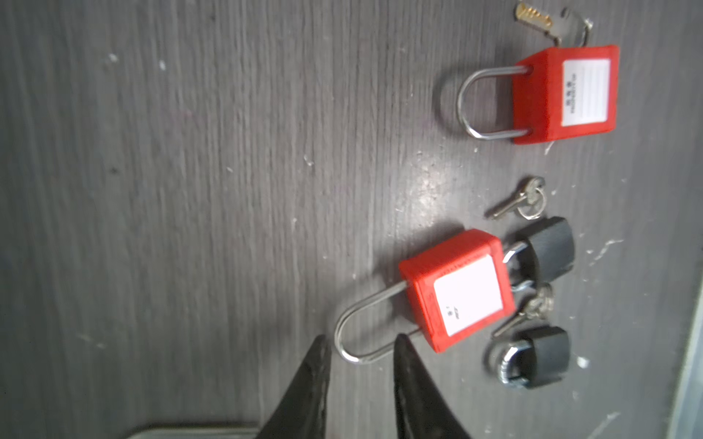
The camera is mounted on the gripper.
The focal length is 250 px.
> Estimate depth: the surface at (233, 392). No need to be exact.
approximately 4 inches
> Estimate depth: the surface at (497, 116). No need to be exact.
approximately 5 inches
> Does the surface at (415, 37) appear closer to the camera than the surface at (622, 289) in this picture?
yes
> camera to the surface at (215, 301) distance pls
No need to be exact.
approximately 4 inches
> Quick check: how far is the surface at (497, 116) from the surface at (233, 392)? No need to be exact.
approximately 7 inches
